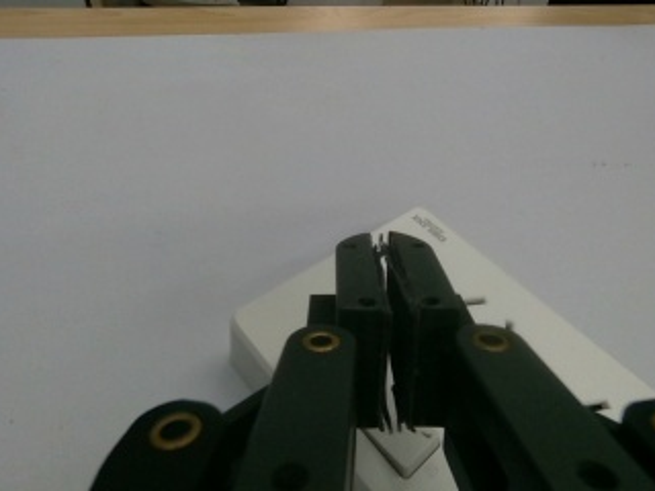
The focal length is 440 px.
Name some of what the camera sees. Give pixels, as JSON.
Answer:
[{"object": "strip", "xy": [525, 338]}]

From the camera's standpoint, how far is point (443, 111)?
26.3 cm

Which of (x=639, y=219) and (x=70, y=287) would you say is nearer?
(x=70, y=287)

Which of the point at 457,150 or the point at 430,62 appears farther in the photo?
the point at 430,62

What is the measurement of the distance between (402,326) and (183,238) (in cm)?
11.6

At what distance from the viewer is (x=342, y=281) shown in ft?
0.288

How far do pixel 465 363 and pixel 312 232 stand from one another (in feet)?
0.399

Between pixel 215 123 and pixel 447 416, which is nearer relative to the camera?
pixel 447 416

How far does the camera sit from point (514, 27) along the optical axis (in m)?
0.369

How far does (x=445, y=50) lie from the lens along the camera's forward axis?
32.1 centimetres

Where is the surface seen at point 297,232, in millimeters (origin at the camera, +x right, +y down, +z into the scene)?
(-12, -5, 183)

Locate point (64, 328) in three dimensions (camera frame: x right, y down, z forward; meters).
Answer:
(-0.085, 0.027, 0.143)

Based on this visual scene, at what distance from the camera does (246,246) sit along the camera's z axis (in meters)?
0.175

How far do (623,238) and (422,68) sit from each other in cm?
16.5

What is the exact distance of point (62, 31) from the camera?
30.1 cm

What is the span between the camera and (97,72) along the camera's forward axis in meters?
0.241

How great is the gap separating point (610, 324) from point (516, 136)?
4.95 inches

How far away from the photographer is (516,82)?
0.301 m
